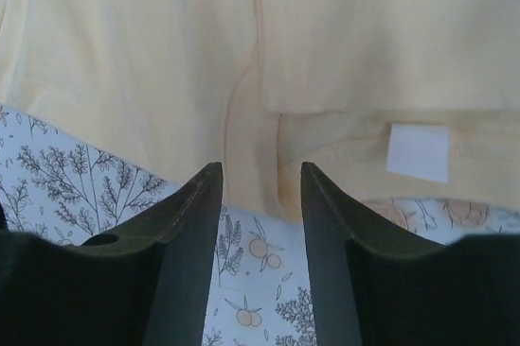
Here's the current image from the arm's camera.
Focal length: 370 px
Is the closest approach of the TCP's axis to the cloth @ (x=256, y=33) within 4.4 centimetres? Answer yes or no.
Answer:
Yes.
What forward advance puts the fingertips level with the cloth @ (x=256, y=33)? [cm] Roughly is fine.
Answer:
7 centimetres.
